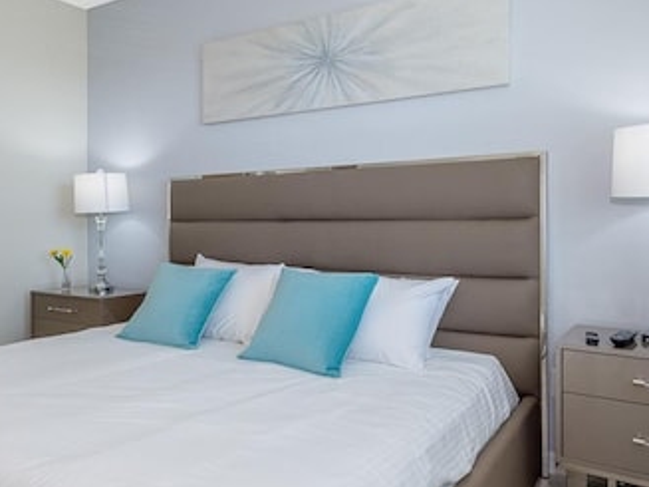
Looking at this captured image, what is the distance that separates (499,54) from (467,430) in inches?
68.6

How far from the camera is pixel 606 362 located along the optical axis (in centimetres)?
218

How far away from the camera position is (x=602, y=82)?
8.61 feet

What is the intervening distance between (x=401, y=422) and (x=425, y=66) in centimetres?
189

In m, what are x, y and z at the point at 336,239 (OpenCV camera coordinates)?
(0.05, -0.02, 3.04)

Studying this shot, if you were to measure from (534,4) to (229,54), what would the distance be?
1.74 m

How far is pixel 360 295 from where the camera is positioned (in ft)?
7.68

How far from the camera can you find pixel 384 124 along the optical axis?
3083mm

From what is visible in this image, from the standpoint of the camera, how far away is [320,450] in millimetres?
1429

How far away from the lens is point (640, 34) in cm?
255

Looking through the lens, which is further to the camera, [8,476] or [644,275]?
[644,275]

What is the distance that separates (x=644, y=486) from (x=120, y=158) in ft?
11.7

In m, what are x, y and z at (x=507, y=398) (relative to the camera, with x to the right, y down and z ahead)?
(0.72, 0.62, 2.44)

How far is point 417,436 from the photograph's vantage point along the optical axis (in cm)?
163

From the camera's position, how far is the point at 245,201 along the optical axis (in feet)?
11.2

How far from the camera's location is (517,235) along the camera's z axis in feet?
8.77

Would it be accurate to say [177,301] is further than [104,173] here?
No

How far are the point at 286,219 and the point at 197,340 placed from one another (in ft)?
3.07

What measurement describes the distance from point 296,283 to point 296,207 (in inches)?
33.0

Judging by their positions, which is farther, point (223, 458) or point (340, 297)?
point (340, 297)

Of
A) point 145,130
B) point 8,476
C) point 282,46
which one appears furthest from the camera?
point 145,130

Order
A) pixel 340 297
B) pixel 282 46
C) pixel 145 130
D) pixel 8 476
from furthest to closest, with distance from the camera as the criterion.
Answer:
1. pixel 145 130
2. pixel 282 46
3. pixel 340 297
4. pixel 8 476

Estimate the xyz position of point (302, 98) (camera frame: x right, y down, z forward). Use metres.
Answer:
(-0.14, -0.83, 3.30)
